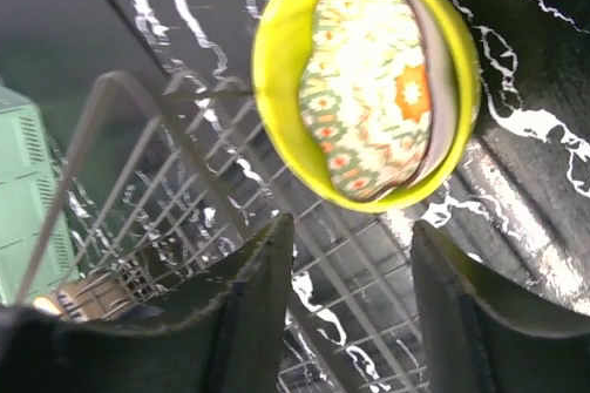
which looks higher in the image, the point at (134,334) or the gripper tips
The gripper tips are higher in the image.
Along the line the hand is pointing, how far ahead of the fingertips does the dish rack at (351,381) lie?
About 2.4 centimeters.
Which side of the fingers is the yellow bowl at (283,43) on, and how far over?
That's 3.2 centimeters left.
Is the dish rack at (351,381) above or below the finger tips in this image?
In the image, the dish rack at (351,381) is below the finger tips.
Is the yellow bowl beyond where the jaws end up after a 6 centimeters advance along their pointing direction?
Yes
